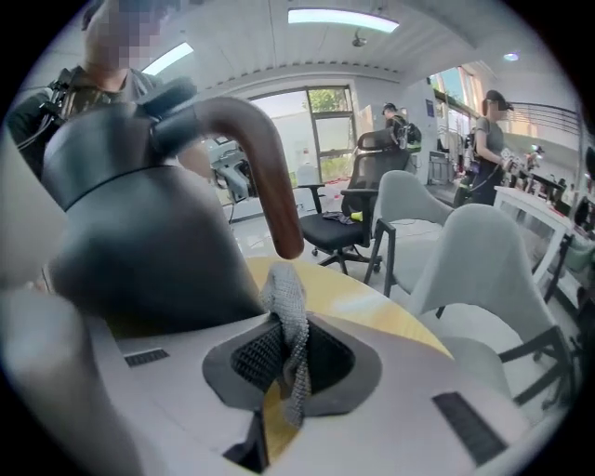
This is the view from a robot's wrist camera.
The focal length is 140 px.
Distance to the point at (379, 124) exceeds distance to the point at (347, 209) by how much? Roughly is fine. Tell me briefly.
0.6 m more distance.
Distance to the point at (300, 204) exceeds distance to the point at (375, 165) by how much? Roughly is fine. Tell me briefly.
2.1 m more distance.
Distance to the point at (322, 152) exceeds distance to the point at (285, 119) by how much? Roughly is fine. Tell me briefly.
0.4 m more distance.
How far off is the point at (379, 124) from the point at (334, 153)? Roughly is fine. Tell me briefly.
1.1 m
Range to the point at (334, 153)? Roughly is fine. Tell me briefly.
Roughly 2.8 m from the viewpoint.
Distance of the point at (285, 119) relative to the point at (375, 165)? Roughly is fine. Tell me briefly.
My estimate is 2.5 m.
